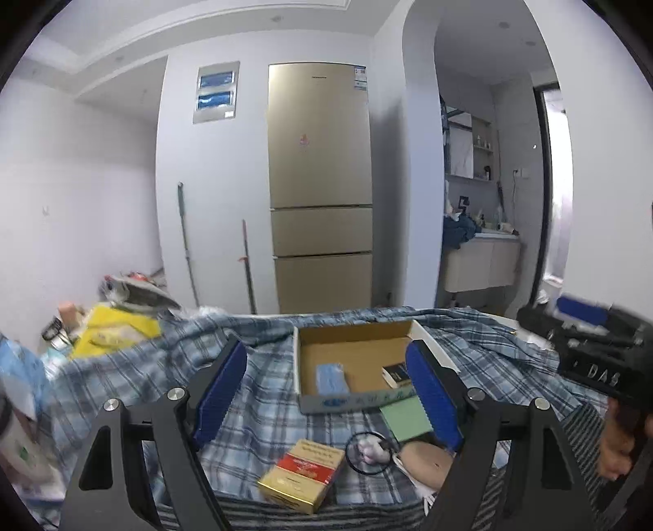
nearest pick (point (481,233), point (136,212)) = Point (481,233)
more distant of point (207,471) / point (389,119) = Point (389,119)
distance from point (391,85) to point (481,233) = 118 cm
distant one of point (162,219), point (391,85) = Point (162,219)
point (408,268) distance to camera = 147 cm
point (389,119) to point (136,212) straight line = 321 cm
